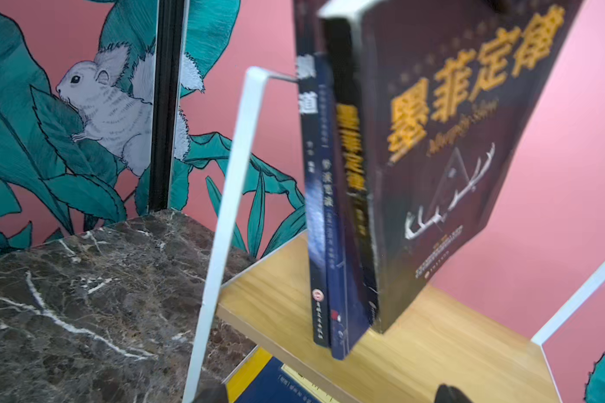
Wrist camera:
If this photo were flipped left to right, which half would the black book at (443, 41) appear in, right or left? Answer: left
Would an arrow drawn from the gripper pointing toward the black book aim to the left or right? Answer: right
